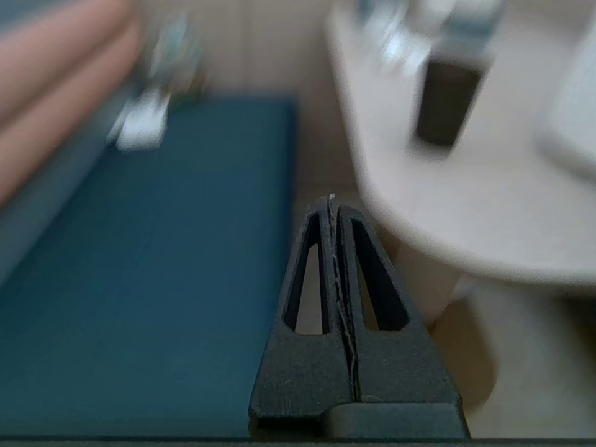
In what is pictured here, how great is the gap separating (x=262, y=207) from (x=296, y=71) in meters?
0.668

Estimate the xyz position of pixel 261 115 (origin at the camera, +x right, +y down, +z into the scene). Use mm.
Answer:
(-112, -331, 1238)

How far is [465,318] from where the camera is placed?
4.000 ft

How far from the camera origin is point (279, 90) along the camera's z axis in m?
1.396

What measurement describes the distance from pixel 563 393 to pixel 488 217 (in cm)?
90.1

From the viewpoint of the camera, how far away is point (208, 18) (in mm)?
1248

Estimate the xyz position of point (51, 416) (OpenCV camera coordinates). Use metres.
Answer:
(-0.328, 0.257, 0.521)

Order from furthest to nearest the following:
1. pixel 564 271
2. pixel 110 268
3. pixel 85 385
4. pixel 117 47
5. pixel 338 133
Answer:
pixel 338 133 > pixel 117 47 > pixel 110 268 > pixel 85 385 > pixel 564 271

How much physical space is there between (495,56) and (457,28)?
0.450ft

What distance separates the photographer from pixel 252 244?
799 mm

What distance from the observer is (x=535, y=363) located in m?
1.116

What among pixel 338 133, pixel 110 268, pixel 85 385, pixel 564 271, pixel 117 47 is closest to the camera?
pixel 564 271

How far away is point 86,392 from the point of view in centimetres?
54.8

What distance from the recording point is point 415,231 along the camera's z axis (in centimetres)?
42.0

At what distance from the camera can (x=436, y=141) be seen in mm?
534

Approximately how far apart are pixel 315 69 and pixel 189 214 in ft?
2.477

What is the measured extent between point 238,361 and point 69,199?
1.871ft

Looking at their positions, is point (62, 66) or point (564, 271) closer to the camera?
point (564, 271)

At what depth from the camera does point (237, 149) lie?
107.5 centimetres

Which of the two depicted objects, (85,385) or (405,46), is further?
(405,46)

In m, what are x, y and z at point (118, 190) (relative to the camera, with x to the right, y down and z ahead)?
(-0.412, -0.075, 0.917)

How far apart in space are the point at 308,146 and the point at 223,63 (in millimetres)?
423

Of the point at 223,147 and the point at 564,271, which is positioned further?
the point at 223,147
